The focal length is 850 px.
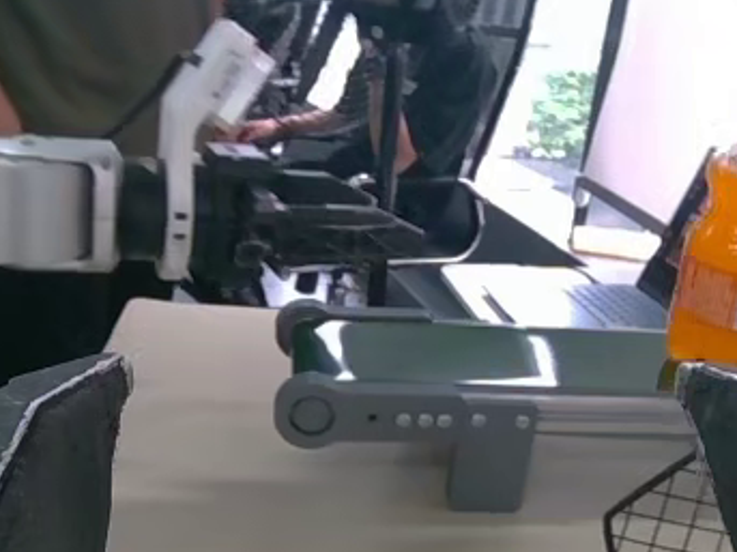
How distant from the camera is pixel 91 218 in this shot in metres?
0.39

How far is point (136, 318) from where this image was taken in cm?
67.1

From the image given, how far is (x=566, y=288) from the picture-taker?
1.11 meters

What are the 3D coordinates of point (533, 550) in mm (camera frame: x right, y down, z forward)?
(83, 138, 424)

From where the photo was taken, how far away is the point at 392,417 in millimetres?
422

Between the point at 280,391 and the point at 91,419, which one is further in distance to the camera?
the point at 280,391

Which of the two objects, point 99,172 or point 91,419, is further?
point 99,172

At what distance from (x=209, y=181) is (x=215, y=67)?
0.05 metres

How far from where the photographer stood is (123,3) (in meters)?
0.93

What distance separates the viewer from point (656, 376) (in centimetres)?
47.3

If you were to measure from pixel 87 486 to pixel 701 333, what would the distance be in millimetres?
395

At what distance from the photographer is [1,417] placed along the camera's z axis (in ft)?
0.24

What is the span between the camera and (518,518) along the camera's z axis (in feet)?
1.47

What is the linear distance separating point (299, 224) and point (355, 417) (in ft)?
0.33

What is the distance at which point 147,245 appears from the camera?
40.5 cm

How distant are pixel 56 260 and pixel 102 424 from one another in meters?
0.32

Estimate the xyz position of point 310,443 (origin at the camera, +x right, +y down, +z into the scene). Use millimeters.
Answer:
(-29, 83, 417)

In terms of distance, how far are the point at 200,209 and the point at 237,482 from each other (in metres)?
0.15

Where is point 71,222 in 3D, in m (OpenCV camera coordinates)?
(-0.135, -0.025, 0.382)

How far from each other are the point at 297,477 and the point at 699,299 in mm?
228
